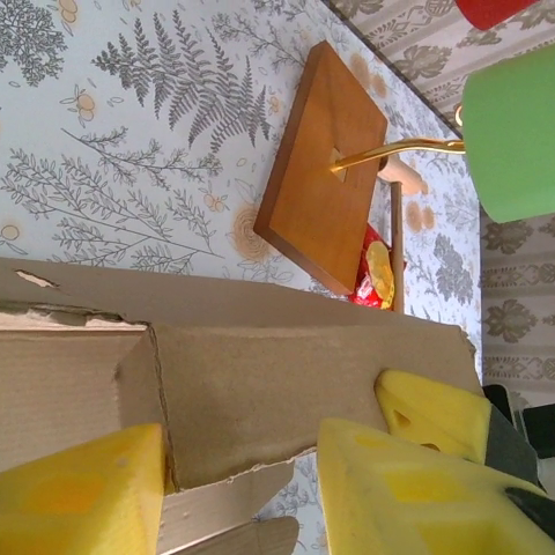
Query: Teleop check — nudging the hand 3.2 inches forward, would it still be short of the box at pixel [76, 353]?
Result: Yes.
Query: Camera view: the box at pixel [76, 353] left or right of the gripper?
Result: Left.
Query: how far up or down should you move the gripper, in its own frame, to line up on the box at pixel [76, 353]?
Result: 3.0 inches down.
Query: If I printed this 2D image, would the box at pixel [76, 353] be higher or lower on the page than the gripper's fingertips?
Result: Higher.
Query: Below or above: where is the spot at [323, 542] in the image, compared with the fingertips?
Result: Below.
